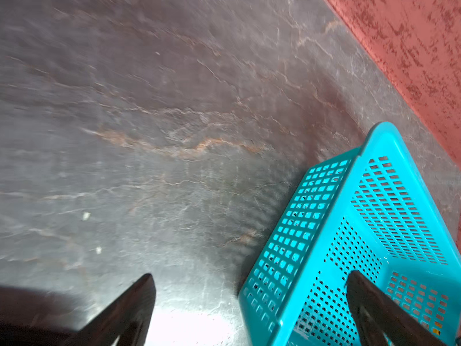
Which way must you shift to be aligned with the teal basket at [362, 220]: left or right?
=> right
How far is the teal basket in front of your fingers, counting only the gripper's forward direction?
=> 195 mm
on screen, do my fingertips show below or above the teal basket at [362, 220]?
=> below
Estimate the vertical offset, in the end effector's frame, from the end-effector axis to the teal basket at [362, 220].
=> down by 129 mm
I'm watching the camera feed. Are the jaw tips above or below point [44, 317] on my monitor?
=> above
